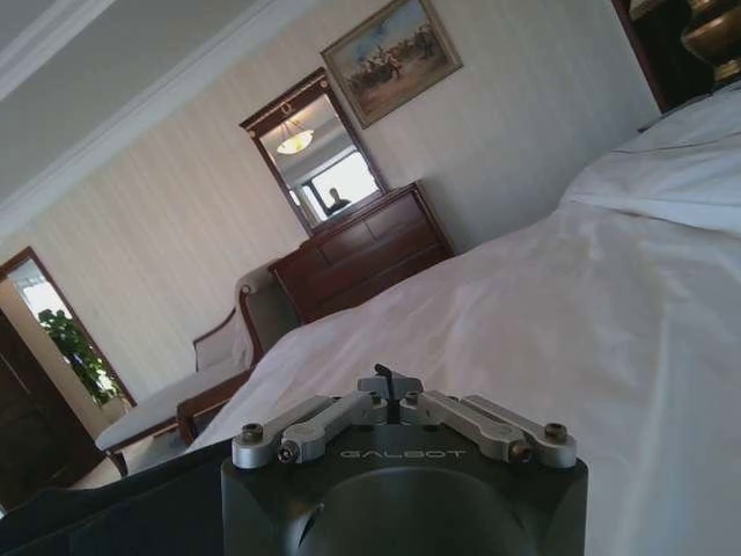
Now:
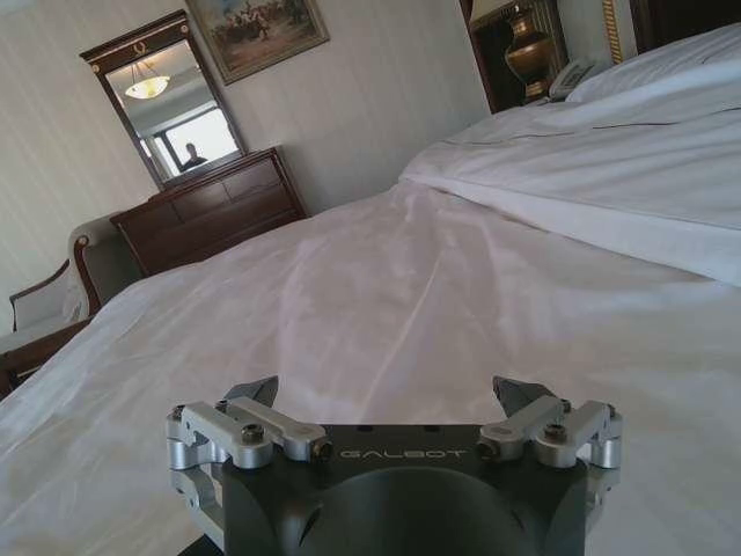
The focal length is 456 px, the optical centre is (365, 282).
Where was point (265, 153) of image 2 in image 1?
[406, 189]
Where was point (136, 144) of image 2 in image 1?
[286, 195]
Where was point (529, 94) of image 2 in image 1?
[721, 77]
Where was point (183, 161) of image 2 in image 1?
[329, 205]
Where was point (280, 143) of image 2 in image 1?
[419, 177]
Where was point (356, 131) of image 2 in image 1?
[497, 154]
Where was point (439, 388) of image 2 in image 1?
out of view
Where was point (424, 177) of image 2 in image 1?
[600, 198]
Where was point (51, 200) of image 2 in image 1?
[221, 255]
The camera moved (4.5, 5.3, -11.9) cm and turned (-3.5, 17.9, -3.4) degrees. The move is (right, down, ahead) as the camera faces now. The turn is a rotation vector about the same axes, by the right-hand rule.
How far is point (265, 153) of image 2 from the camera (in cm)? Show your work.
Same point in image 1: (406, 189)
Lens distortion: small
With the camera's turn undone = (406, 189) rotated by (3.5, -17.9, 3.4) degrees = (268, 156)
Shift in x = 268 - 265 = 3 px, too small to triangulate
Depth by eye: about 288.4 cm
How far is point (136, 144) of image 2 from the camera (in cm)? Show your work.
Same point in image 1: (286, 195)
Lens distortion: small
With the camera's turn undone = (286, 195) rotated by (3.5, -17.9, 3.4) degrees = (130, 144)
Shift in x = 130 - 136 = -6 px, too small to triangulate
Depth by eye: about 317.4 cm
